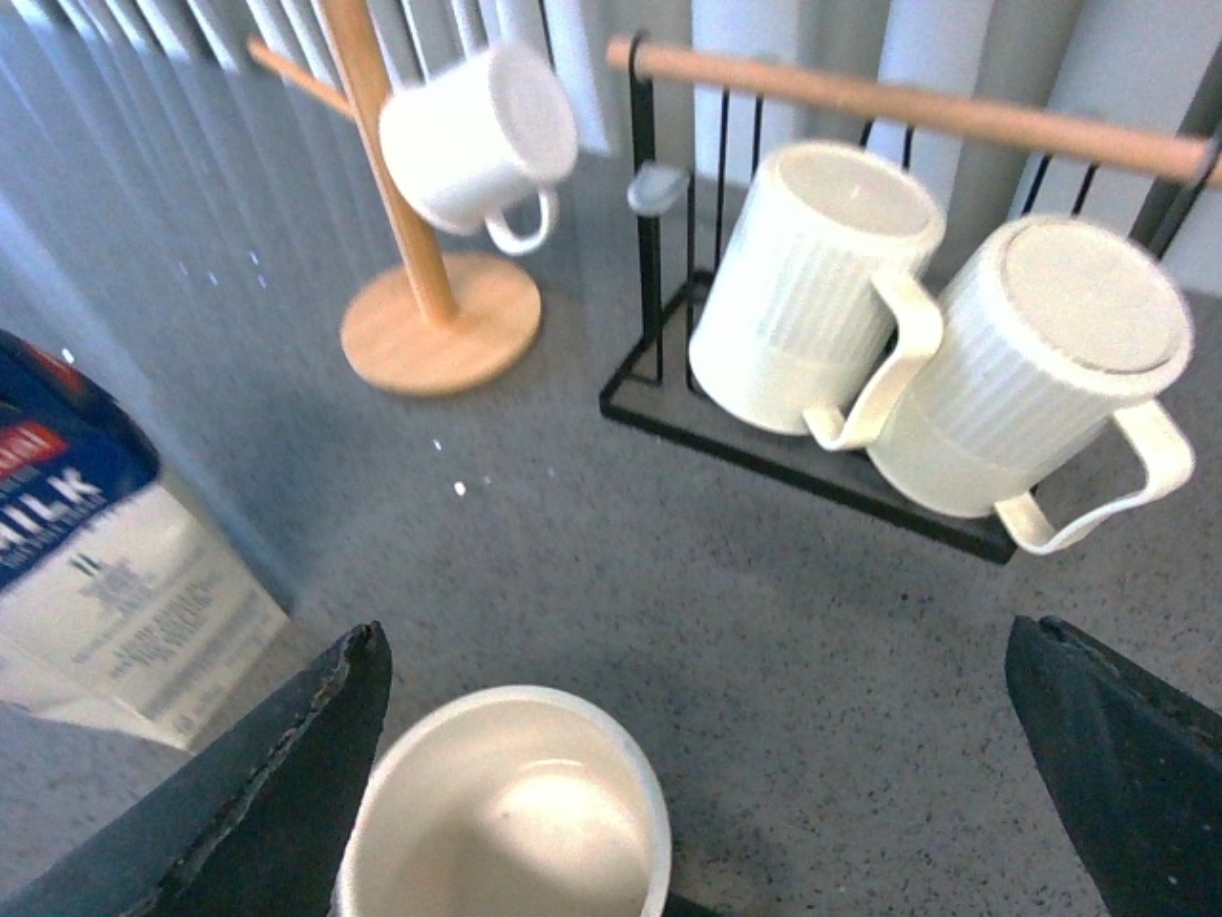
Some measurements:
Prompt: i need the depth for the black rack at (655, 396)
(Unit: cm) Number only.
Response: 44.1

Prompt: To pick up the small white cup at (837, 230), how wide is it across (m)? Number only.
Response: 0.091

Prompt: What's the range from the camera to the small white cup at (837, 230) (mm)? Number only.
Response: 268

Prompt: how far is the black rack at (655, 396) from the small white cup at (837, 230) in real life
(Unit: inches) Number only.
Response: 7.3

